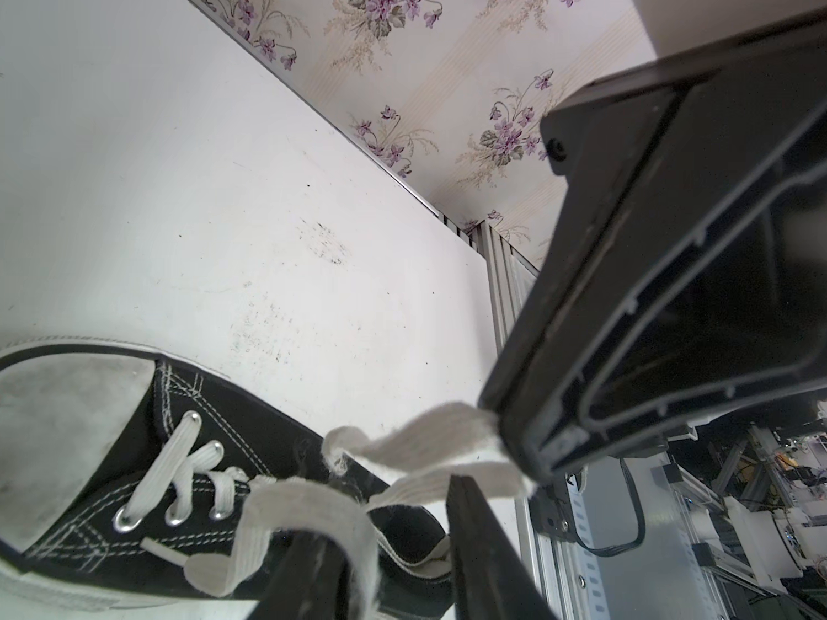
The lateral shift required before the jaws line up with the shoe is 11.6 centimetres to the left.
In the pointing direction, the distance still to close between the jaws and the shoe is 2.9 centimetres.
